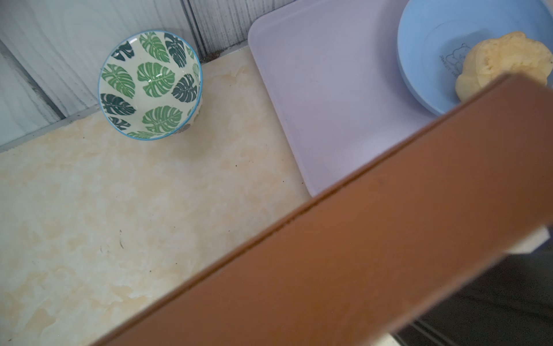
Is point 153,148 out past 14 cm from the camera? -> yes
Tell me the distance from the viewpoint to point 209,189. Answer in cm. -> 25.8 cm
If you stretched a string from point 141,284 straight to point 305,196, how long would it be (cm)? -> 23.6 cm
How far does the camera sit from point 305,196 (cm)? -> 25.2 cm
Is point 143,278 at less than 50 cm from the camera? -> yes
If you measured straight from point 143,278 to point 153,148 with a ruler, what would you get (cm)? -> 16.1 cm
